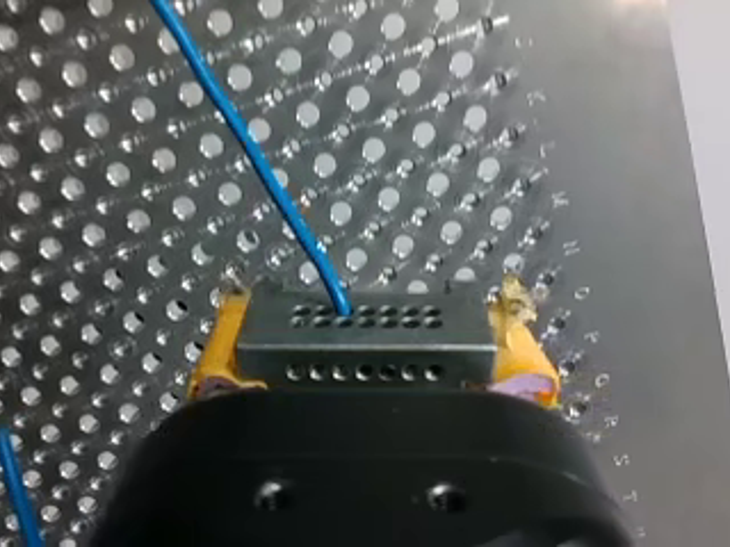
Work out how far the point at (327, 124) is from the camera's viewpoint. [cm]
I'd say 26.5 cm.
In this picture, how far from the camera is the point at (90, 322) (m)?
That's 0.294 m.
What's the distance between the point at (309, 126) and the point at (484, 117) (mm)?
Best guess: 67 mm.
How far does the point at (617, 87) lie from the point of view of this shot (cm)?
27.6 cm or so.
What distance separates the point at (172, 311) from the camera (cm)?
It's about 29.2 cm away.
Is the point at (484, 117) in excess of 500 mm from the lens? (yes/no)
No
